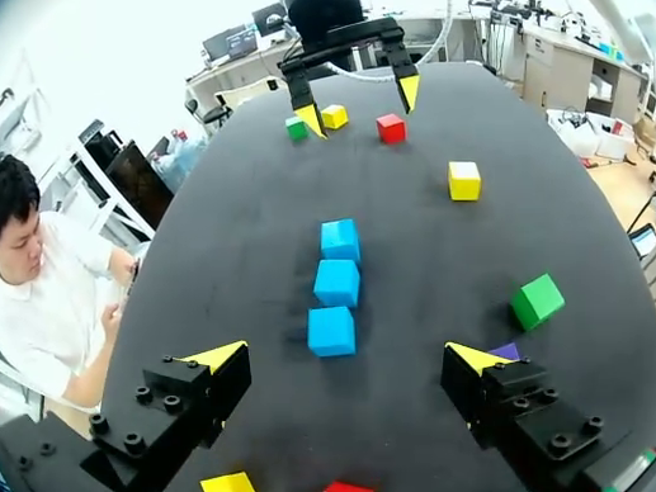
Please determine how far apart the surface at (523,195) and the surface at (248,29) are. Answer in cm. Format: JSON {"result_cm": 279.5}
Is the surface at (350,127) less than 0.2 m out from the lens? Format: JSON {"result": false}
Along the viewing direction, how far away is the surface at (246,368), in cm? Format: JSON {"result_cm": 9.7}
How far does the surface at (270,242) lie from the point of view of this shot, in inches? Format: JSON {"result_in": 11.7}
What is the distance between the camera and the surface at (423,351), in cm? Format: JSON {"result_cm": 18.5}
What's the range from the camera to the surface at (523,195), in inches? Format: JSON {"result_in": 9.4}
